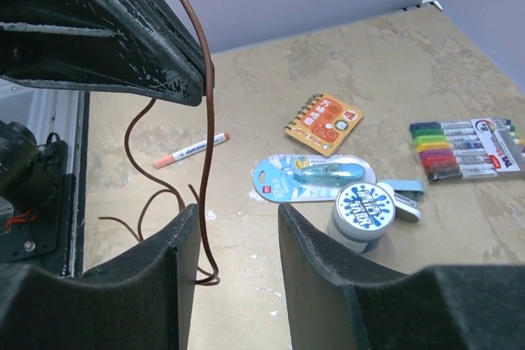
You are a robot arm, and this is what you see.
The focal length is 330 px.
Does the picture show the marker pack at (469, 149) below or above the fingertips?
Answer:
above
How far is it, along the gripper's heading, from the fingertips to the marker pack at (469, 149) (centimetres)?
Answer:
22.7
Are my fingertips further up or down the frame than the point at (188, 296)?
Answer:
up
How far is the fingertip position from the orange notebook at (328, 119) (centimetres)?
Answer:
39.3
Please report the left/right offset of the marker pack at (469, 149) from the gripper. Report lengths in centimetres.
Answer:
right by 31.8
